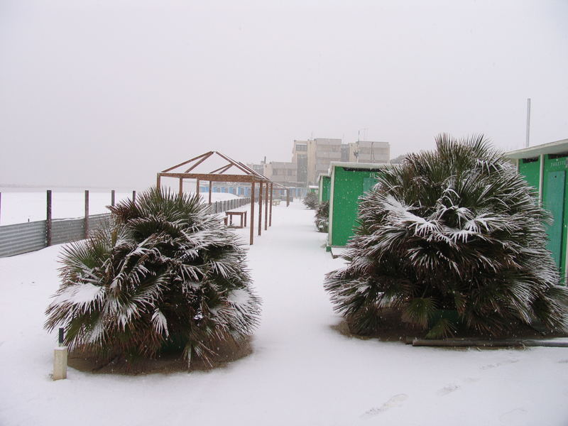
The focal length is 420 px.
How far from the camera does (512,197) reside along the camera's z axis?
496 centimetres

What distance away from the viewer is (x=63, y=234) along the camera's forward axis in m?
11.5

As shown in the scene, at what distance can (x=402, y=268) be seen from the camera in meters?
4.86

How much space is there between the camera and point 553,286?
4.79 m

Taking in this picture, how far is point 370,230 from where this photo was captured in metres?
5.30

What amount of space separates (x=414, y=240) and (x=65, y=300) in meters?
3.51

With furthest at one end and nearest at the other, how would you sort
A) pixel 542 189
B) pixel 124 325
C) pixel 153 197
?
pixel 542 189 > pixel 153 197 > pixel 124 325

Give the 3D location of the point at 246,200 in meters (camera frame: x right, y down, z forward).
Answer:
(-3.63, -1.21, 41.09)

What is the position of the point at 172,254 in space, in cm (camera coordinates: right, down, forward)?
(-114, 42, 429)

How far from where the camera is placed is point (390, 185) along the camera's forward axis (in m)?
5.47

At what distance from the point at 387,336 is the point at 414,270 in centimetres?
83

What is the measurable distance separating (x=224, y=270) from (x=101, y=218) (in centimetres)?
962

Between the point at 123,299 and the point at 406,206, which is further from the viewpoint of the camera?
the point at 406,206

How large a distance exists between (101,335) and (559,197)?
7.32 m

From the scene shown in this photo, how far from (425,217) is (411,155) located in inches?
43.2

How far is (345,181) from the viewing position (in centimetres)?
1243

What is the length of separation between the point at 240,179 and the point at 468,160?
9503mm

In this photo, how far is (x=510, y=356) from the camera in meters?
4.24

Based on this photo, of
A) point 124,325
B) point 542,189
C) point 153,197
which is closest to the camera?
point 124,325

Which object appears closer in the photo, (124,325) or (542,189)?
(124,325)

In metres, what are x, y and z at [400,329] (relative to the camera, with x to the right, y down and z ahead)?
(1.41, 1.42, 5.14)

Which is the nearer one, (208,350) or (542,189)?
(208,350)

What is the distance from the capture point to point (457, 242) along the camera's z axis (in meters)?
4.50
